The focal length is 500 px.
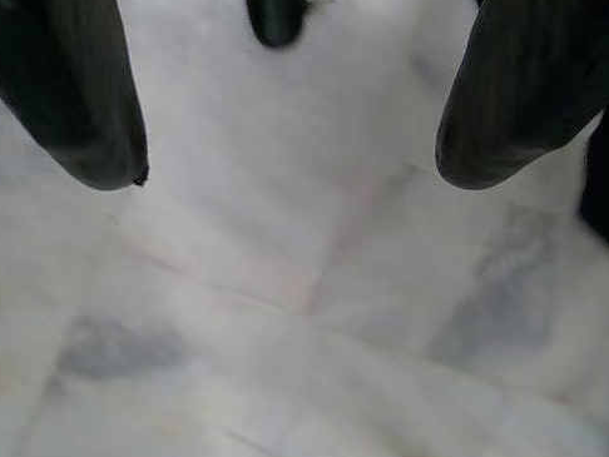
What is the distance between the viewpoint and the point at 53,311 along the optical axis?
62.2 centimetres

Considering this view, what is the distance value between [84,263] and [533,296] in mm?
621

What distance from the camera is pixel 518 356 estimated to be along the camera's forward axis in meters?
0.764

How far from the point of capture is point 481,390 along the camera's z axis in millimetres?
763

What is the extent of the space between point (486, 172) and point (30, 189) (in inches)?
24.38

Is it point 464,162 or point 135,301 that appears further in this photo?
point 135,301

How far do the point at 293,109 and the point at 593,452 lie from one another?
0.725 m

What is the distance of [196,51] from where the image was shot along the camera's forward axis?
1.912ft

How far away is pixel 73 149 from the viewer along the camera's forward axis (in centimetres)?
7.3

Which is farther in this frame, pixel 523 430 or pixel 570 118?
pixel 523 430

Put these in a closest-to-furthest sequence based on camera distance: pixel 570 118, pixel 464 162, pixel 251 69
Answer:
1. pixel 570 118
2. pixel 464 162
3. pixel 251 69

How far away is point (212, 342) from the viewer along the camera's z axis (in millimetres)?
656

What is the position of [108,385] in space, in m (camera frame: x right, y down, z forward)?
(-0.258, 0.206, 0.650)

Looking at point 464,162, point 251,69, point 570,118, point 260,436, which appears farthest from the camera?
point 260,436

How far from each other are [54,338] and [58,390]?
73mm

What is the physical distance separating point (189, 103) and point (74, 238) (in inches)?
8.66

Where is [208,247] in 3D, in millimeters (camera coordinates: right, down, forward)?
(-122, 24, 633)

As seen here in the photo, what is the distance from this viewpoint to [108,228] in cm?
61.1

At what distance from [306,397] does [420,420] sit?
18.4 cm

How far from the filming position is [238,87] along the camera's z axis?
1.958 ft

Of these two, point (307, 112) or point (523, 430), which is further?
point (523, 430)

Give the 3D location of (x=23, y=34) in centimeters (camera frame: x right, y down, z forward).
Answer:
(-3.5, -2.4, 6.1)

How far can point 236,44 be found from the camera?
1.926 feet
